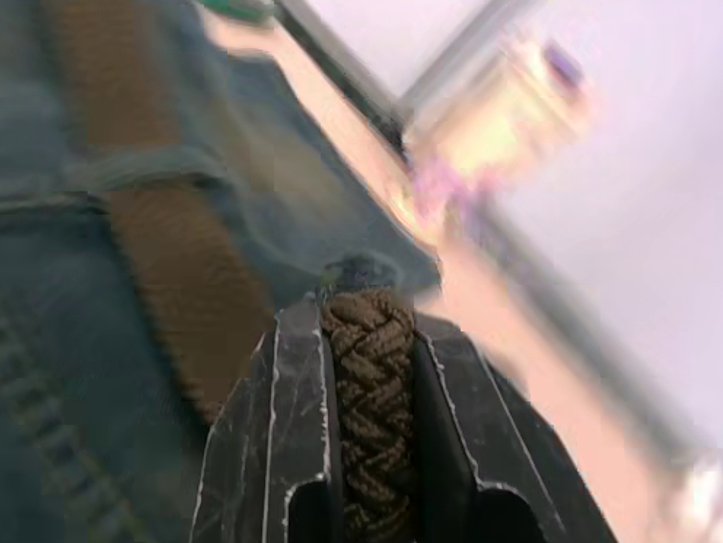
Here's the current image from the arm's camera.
Q: Which is at less depth: the spot at (x=267, y=137) or the spot at (x=379, y=291)? Use a full sentence.
A: Between the spot at (x=267, y=137) and the spot at (x=379, y=291), the one closer to the camera is the spot at (x=379, y=291).
Q: Depth estimate for the spot at (x=400, y=311), please. Round it. Use a full sentence.
A: The z-distance from the camera to the spot at (x=400, y=311) is 4 inches.
Q: Check: the spot at (x=435, y=66) nearer than 40 inches to camera? Answer yes or no.
A: yes
